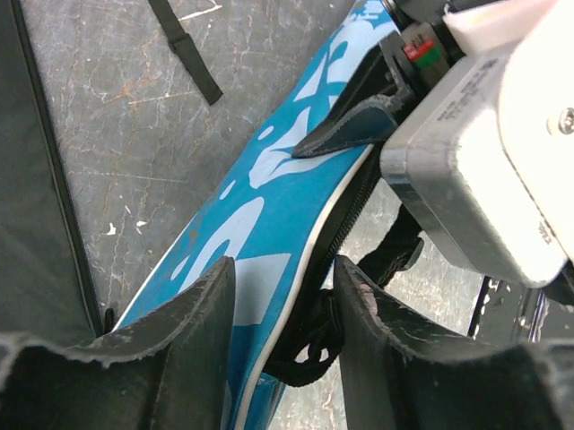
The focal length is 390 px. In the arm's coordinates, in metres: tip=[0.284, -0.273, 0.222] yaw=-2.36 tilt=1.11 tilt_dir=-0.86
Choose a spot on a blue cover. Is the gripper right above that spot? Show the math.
Blue cover: pixel (255, 224)
Spot straight below the gripper: (283, 264)
Gap right in the image ~ -0.009 m
Gap up in the image ~ 0.022 m
Image right, in the arm's axes = (cos(yaw), sin(yaw)) = (cos(-2.36), sin(-2.36)) = (-0.710, -0.704)
Image up, in the arm's axes = (-sin(yaw), cos(yaw)) = (0.704, -0.710)
Move = gap right * image right + gap up * image up = -0.009 * (-0.710, -0.704) + 0.022 * (0.704, -0.710) = (0.022, -0.009) m
Goal = tip + move = (0.284, -0.273) + (0.022, -0.009) = (0.306, -0.282) m
Distance to move = sqrt(0.022**2 + (-0.009)**2) = 0.024 m
Lined up (within 0.02 m)? 0.024 >= 0.02, so no
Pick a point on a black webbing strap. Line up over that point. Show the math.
Black webbing strap: pixel (183, 48)
Spot straight below the gripper: (283, 264)
Gap right in the image ~ -0.074 m
Gap up in the image ~ 0.231 m
Image right, in the arm's axes = (cos(yaw), sin(yaw)) = (cos(-2.36), sin(-2.36)) = (-0.710, -0.704)
Image up, in the arm's axes = (-sin(yaw), cos(yaw)) = (0.704, -0.710)
Move = gap right * image right + gap up * image up = -0.074 * (-0.710, -0.704) + 0.231 * (0.704, -0.710) = (0.215, -0.112) m
Goal = tip + move = (0.284, -0.273) + (0.215, -0.112) = (0.499, -0.385) m
Distance to move = sqrt(0.215**2 + (-0.112)**2) = 0.242 m
Lined up before moving (within 0.02 m)? 0.242 >= 0.02, so no
